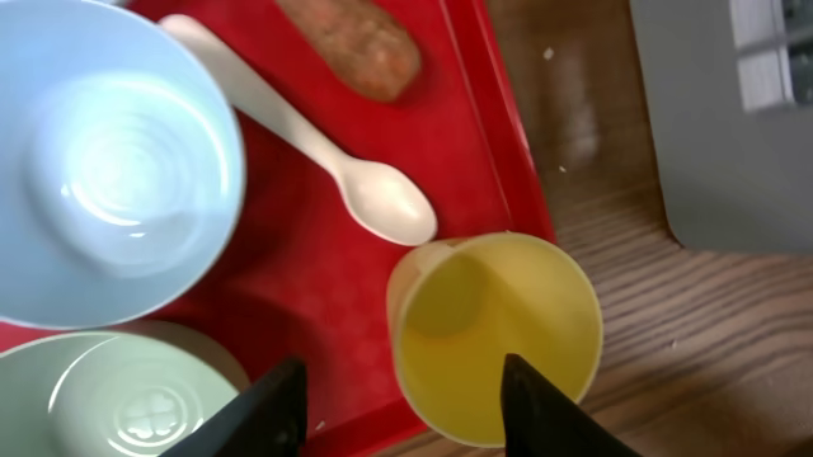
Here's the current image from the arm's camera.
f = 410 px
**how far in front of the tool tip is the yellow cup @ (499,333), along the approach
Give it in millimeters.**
86 mm

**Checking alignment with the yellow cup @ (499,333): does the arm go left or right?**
Right

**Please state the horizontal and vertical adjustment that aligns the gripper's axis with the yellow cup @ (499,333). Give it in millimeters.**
Right 45 mm; down 60 mm

